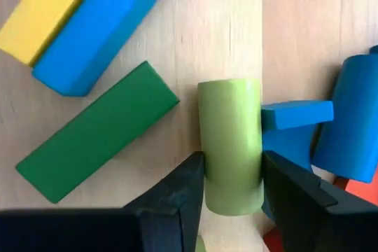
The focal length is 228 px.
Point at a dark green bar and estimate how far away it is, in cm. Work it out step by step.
Pixel: (97, 131)
Opposite edges: (33, 186), (163, 81)
Apparent size = sqrt((163 - 33)**2 + (186 - 81)**2) = 167 px
True size ~ 6.9 cm
Distance = focal length * true size / apparent size = 228 * 6.9 / 167 = 9.4 cm
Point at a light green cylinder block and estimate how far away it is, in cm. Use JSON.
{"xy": [230, 143], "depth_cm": 9.4}
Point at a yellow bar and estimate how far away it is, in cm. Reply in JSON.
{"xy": [33, 26], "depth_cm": 7.9}
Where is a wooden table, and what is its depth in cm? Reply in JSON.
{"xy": [216, 42], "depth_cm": 11.3}
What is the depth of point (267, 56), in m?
0.12
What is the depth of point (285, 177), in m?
0.08
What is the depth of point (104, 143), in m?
0.10
